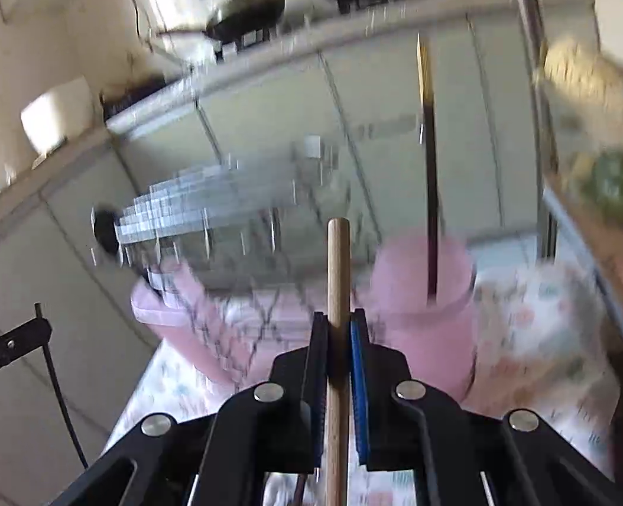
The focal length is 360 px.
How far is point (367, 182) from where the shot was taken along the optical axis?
1035mm

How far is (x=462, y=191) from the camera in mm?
995

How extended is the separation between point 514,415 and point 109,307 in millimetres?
1163

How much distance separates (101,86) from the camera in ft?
5.010

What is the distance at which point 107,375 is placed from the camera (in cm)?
93.3

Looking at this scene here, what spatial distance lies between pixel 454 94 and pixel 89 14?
1.778 m

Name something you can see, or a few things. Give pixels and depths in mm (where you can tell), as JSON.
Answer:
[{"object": "pink holder", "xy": [419, 297], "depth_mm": 186}, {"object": "pink tray", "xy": [201, 326], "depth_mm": 294}, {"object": "light wooden chopstick", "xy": [337, 362], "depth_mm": 116}, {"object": "wire dish rack", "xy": [236, 214]}]

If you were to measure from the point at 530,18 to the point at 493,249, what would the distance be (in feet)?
2.827

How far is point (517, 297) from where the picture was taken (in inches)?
12.77

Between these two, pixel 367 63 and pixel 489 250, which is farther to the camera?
pixel 489 250

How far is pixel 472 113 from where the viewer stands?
0.846m

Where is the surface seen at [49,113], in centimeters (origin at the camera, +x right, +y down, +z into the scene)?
(-97.1, -48.4, 100.0)

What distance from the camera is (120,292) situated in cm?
105.9

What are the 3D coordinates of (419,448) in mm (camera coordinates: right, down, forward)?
(22, 42, 67)

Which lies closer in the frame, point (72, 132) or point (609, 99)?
point (609, 99)

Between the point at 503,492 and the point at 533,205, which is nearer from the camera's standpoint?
the point at 503,492

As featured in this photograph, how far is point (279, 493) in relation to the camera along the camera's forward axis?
26.8 centimetres

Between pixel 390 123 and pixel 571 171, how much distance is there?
1.976 feet
